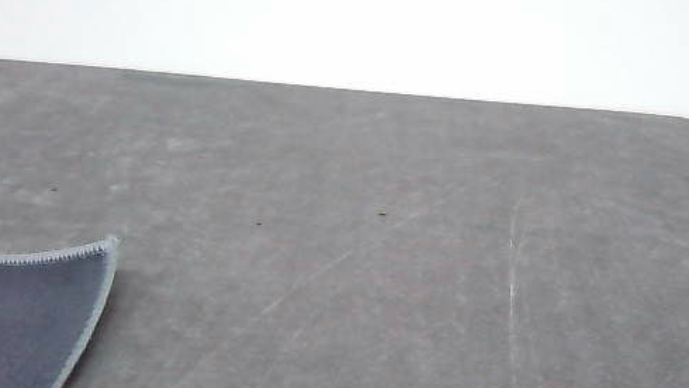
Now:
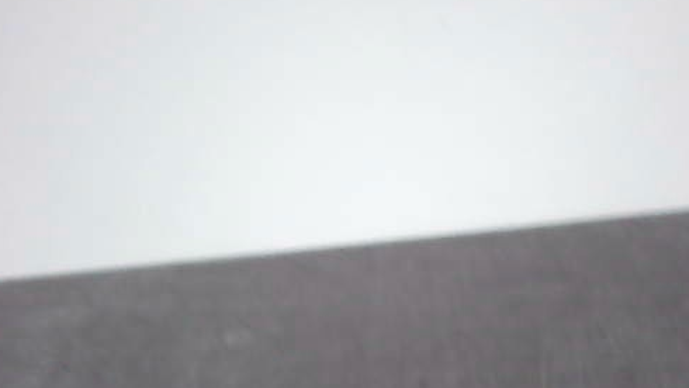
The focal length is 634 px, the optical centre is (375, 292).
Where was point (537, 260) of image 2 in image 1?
[519, 133]
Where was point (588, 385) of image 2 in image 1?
[558, 241]
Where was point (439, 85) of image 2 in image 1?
out of view
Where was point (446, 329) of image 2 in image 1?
[415, 173]
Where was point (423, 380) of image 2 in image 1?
[384, 211]
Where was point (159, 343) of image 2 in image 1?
[91, 135]
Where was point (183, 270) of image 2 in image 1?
[129, 78]
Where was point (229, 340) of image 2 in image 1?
[172, 145]
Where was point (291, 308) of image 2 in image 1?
[247, 129]
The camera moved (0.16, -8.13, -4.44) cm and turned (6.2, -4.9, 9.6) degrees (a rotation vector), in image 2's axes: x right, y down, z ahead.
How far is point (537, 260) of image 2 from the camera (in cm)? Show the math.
Match in image 1: (519, 133)
Lens distortion: small
Corrected for the turn = (519, 133) rotated by (-6.2, 4.9, -9.6) degrees = (550, 175)
Parallax in y = 175 - 260 = -85 px
Pixels from centre = 175 - 292 = -117 px
Depth = (focal length · move down - pixels from centre · move ahead) / parallax = (634 · (-8.13) - (-117) · (-4.44)) / (-85) = (-5154.42 - 519.48) / (-85) = -5673.9 / (-85) = 66.8 cm
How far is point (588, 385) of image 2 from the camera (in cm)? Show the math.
Match in image 1: (558, 241)
Lens distortion: small
Corrected for the turn = (558, 241) rotated by (-6.2, 4.9, -9.6) degrees = (611, 274)
Parallax in y = 274 - 385 = -111 px
Pixels from centre = 274 - 292 = -18 px
Depth = (focal length · move down - pixels from centre · move ahead) / parallax = (634 · (-8.13) - (-18) · (-4.44)) / (-111) = (-5154.42 - 79.92) / (-111) = -5234.34 / (-111) = 47.2 cm
